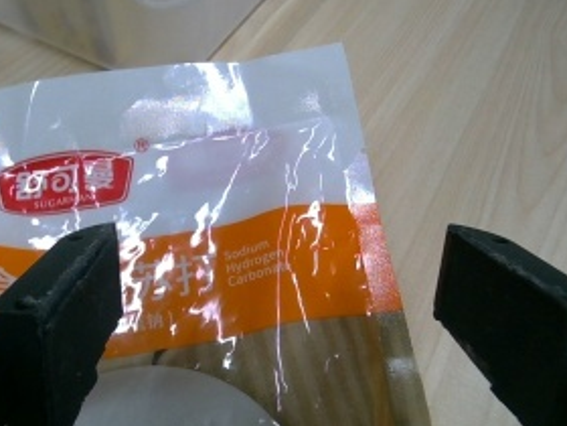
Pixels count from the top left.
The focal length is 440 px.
How much deeper does the spot at pixel (507, 39) sit in the image than the spot at pixel (414, 114)? (in millimetres) A rough figure will do. 44mm
Which object lies further away from the lens, the spot at pixel (227, 250) or the spot at pixel (420, 203)? The spot at pixel (420, 203)
Not the pixel distance, the real one: how far is the spot at pixel (507, 39) from the spot at pixel (513, 27)? (in millimetres) A rough figure will do. 14mm
What's the z-distance of the spot at pixel (260, 414) from the camera? (in millimetres) A rough figure will do. 115mm
What's the distance to the spot at pixel (499, 422) from the camera position? (in millimetres) A rough figure will do. 150mm
Report the depth value at the spot at pixel (513, 27). (in millimetres) A rough figure will do. 277mm
